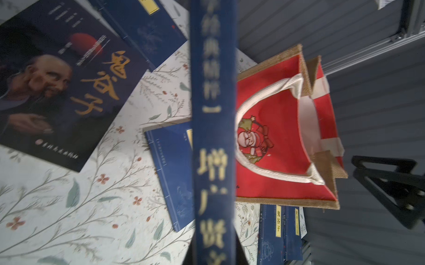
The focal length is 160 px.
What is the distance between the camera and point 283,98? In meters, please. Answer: Point 283,98 sits 0.255m from the camera.
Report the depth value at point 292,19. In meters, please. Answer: The range from the camera to point 292,19 is 0.493m.
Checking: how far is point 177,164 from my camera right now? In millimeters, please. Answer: Point 177,164 sits 313mm from the camera.
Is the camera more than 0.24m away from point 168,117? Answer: Yes
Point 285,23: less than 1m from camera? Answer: Yes
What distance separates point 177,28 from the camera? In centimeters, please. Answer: The camera sees point 177,28 at a depth of 36.9cm.
